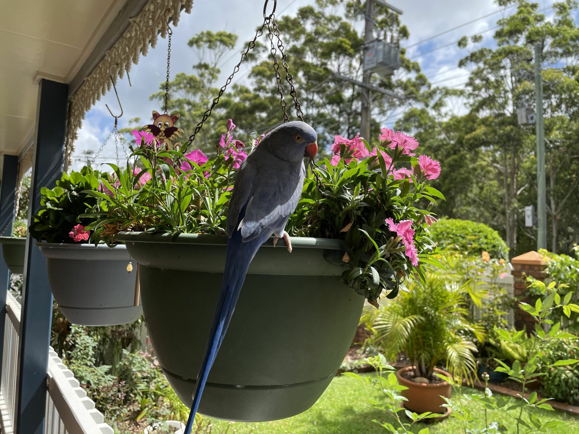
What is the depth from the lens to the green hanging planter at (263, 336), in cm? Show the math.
Edge pixels: (143, 310), (362, 310)
True span across the view ≈ 27.2 cm
Span in the image = 362 − 143 = 219 px
Focal length ≈ 400 px
Distance from the camera = focal length × true span ÷ span in the image = 400 × 27.2 ÷ 219 = 49.7 cm
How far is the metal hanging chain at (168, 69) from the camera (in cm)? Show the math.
Edge pixels: (169, 27), (166, 114)
True span across the view ≈ 24.3 cm
Span in the image = √((169 − 166)² + (114 − 27)²) = 87 px
Distance from the camera = focal length × true span ÷ span in the image = 400 × 24.3 ÷ 87 = 111.7 cm
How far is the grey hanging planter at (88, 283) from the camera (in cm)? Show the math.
Edge pixels: (36, 243), (140, 315)
True span across the view ≈ 35.7 cm
Span in the image = √((140 − 36)² + (315 − 243)²) = 126 px
Distance from the camera = focal length × true span ÷ span in the image = 400 × 35.7 ÷ 126 = 113.3 cm
